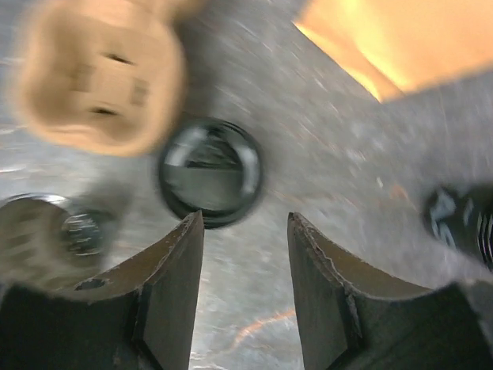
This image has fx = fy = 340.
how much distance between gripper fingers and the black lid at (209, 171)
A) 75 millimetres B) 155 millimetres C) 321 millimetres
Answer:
B
